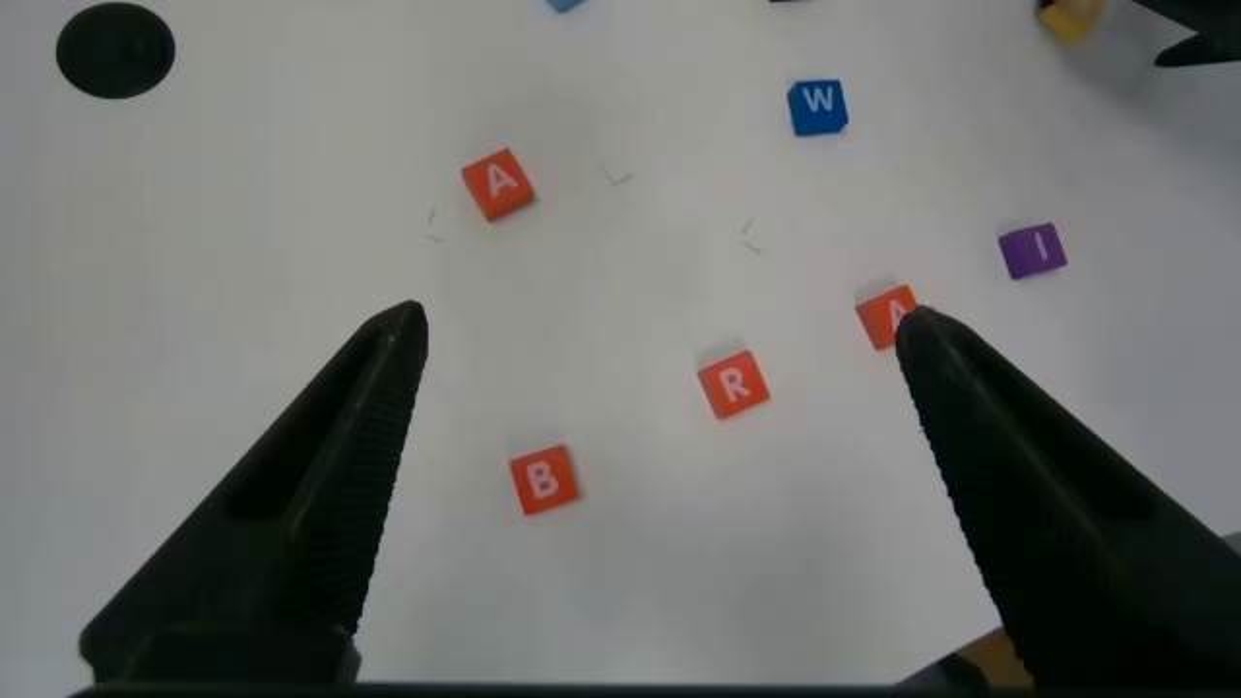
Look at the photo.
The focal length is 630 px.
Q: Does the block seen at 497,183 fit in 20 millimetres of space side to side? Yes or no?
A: No.
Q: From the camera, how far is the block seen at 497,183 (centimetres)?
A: 34.5
